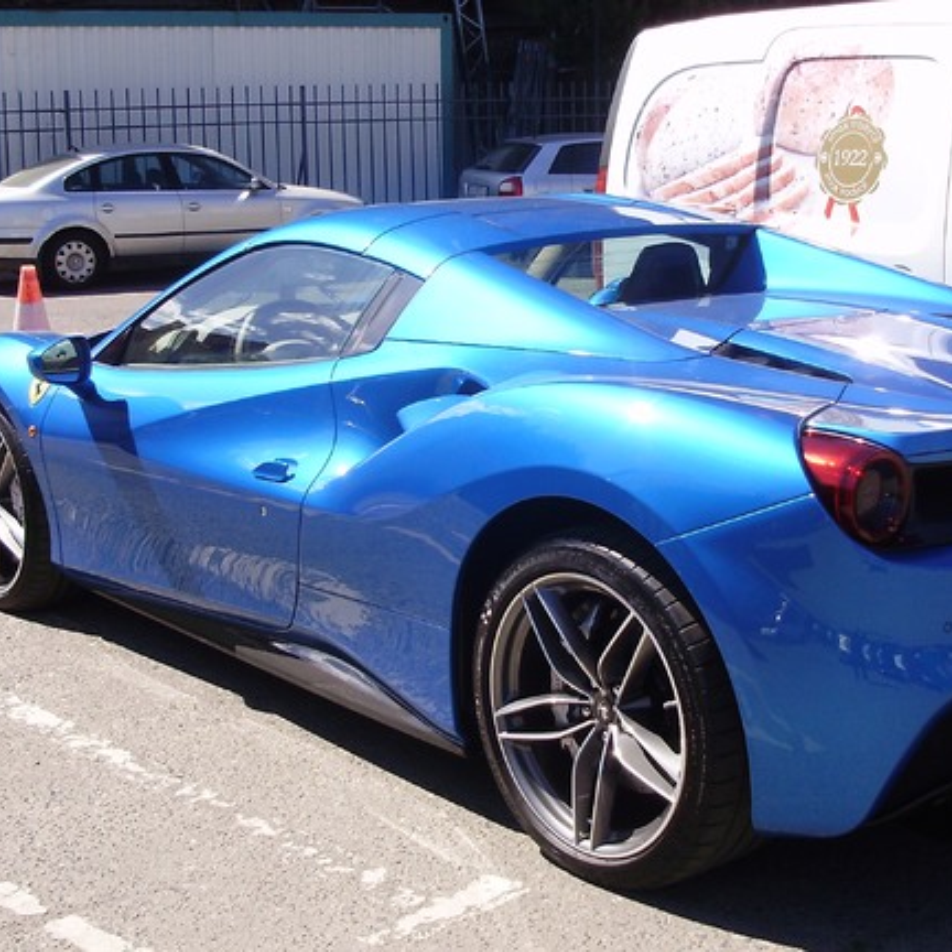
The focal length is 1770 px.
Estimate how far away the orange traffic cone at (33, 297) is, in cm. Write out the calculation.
Opposite edges: (31, 264), (31, 332)
Real size ≈ 36.8 cm
Size in the image = 332 - 264 = 68 px
Distance = focal length × real size / size in the image = 1770 × 36.8 / 68 = 957.9 cm
